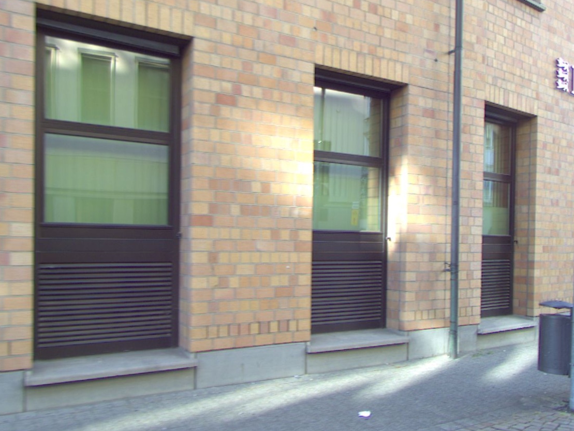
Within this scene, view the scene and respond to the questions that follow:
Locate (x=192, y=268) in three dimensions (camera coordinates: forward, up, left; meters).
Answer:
(5.19, -0.52, 0.97)

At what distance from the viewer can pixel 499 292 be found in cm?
861

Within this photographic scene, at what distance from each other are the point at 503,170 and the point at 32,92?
7281mm

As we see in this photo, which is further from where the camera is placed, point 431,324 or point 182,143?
point 431,324

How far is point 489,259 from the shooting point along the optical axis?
8.51 metres

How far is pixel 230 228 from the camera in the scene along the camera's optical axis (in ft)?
17.9

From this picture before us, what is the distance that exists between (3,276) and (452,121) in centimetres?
568

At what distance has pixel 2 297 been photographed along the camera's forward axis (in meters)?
4.25

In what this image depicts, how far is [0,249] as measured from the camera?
4293mm

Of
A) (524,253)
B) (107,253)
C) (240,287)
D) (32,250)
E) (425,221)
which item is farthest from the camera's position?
(524,253)

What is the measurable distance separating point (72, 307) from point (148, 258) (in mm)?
890

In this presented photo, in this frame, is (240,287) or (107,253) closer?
(107,253)

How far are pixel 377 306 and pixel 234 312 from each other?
8.02 ft

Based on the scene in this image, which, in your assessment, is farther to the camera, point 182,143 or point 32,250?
point 182,143

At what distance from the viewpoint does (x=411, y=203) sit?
6850mm

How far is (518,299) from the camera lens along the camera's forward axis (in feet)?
28.2

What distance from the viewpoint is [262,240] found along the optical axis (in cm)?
563

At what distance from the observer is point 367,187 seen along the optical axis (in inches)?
287

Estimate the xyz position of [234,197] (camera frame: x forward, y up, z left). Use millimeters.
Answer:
(5474, 187, 571)

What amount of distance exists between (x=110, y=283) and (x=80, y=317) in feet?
1.42

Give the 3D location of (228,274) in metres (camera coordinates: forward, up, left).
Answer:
(5.42, -0.61, 0.63)

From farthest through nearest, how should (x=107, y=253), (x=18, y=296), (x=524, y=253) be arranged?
(x=524, y=253)
(x=107, y=253)
(x=18, y=296)

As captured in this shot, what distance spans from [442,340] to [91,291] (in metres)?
4.70
